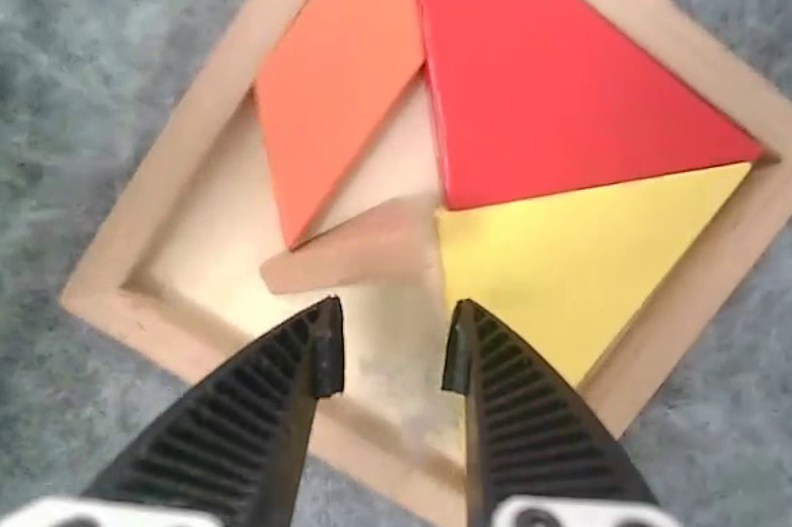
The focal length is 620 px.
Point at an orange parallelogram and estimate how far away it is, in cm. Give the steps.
Location: (346, 100)
Edge pixels: (287, 32), (393, 104)
Size in pixels = sqrt((393 - 287)^2 + (104 - 32)^2) = 128 px
True size ≈ 2.6 cm
Depth = focal length * true size / size in pixels = 620 * 2.6 / 128 = 12.6 cm
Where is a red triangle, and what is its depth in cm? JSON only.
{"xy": [556, 71], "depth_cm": 13.0}
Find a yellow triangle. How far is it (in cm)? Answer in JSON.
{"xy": [585, 264], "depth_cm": 13.6}
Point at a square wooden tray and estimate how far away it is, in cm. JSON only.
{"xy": [182, 189], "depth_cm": 13.6}
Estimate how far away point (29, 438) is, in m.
0.146
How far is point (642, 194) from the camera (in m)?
0.134
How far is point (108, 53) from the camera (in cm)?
13.3
